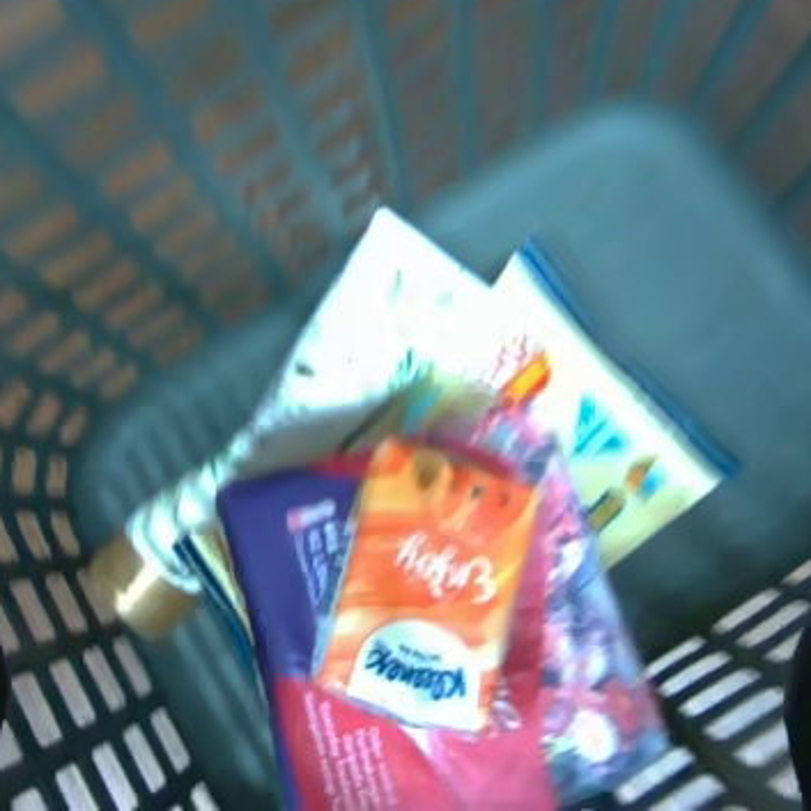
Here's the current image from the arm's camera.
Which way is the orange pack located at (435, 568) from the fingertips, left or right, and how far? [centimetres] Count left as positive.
-1.6
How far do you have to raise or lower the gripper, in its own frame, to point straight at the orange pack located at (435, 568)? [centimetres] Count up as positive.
-7.1
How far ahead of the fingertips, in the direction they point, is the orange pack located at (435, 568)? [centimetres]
10.7
